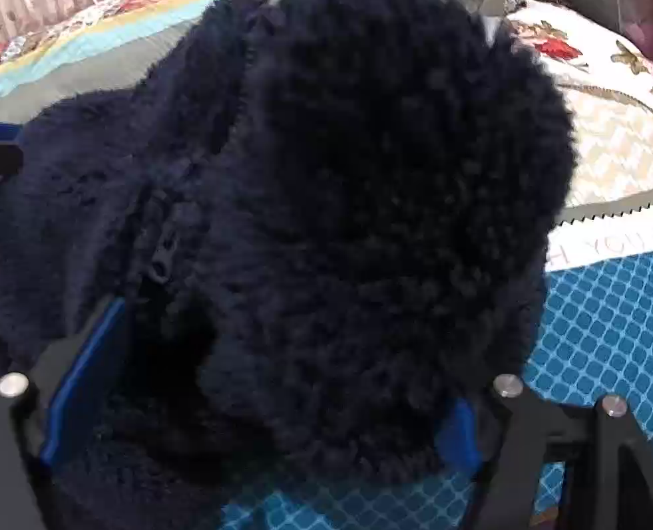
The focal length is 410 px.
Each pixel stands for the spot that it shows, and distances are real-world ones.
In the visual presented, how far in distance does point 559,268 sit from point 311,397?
0.222m

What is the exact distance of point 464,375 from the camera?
9.3cm

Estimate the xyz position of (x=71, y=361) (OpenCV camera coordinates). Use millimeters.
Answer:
(-58, 25, 81)

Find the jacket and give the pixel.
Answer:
[353, 213]

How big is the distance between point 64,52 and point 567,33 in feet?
3.306

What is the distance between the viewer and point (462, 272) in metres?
0.088

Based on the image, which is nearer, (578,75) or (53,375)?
(53,375)

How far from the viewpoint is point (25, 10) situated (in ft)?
3.467

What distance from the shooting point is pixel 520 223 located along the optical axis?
83mm

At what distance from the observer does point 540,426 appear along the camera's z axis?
75mm

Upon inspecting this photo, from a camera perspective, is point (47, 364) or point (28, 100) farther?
point (28, 100)

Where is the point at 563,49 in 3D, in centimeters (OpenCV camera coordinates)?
(36.2, -28.9, 46.8)

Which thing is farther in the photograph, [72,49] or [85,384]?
[72,49]

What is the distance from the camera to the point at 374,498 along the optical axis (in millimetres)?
191

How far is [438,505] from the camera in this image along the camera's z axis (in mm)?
181

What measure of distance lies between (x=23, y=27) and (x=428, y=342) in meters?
1.835

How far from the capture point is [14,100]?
69.0cm

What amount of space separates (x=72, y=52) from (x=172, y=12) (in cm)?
26.9
